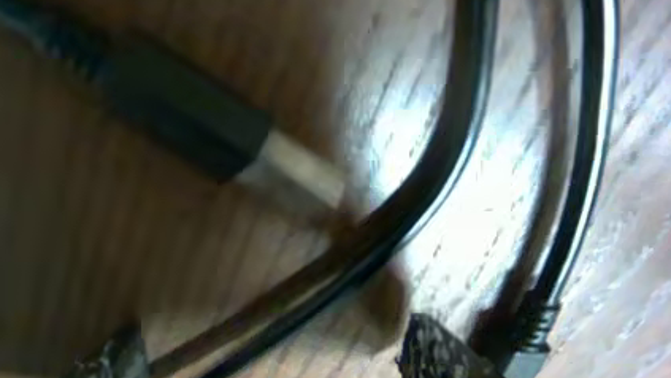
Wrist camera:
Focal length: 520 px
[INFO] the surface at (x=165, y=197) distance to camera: 0.082 m
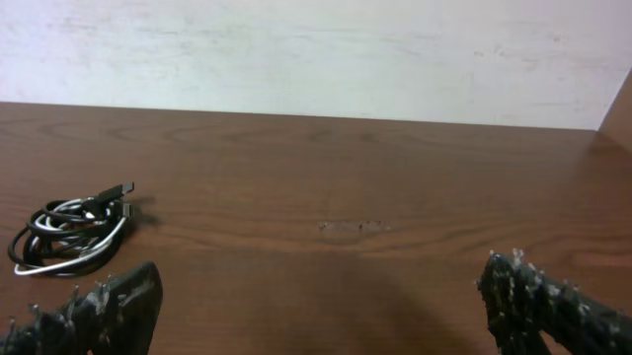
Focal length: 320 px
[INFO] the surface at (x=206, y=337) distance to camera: 0.247 m
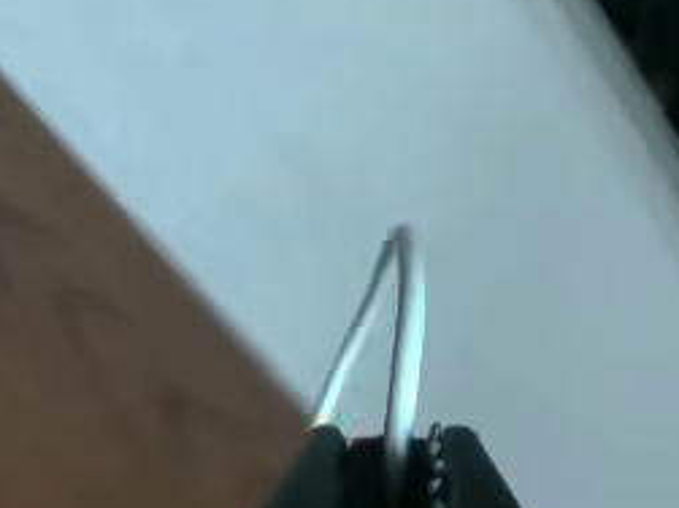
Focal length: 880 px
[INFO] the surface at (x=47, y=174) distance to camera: 0.653 m
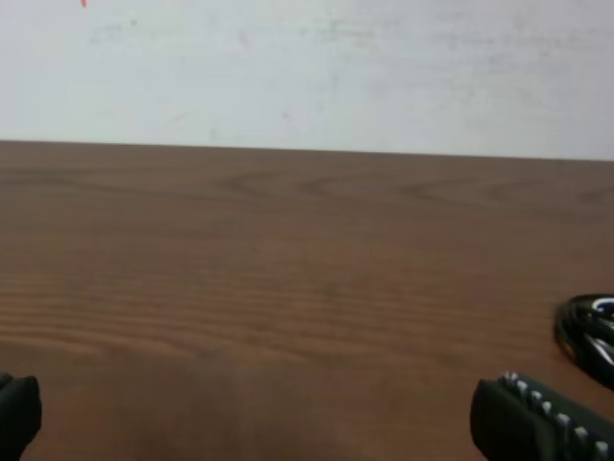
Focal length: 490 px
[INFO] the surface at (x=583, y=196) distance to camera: 0.567 m
